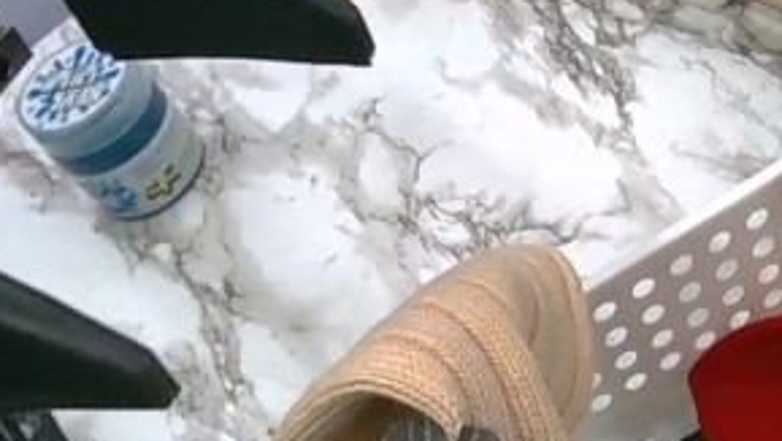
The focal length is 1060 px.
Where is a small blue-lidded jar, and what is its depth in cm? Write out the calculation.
Pixel: (96, 112)
Opposite edges: (46, 60), (180, 193)
Size in the image = √((180 − 46)² + (193 − 60)²) = 189 px
Physical size ≈ 9.1 cm
Depth = focal length × physical size / size in the image = 1060 × 9.1 / 189 = 51.0 cm
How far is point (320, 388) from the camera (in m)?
0.154
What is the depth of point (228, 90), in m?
0.584
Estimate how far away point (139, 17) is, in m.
0.230
